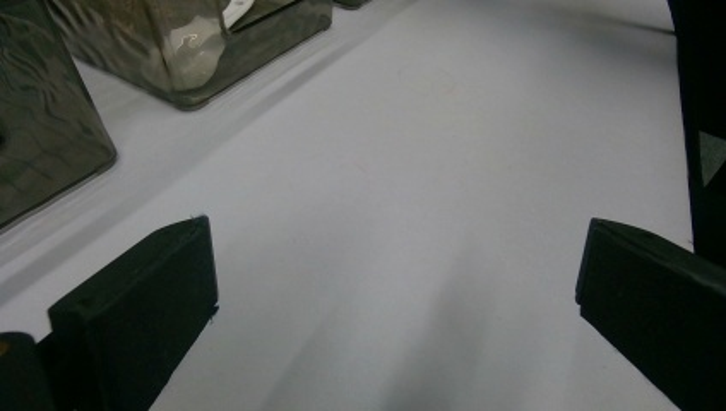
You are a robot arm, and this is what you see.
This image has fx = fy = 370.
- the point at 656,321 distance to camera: 0.07 meters.
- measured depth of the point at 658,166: 0.22 meters.
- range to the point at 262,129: 0.21 meters.
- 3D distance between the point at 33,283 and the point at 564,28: 0.42 meters.
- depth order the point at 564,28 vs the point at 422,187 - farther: The point at 564,28.
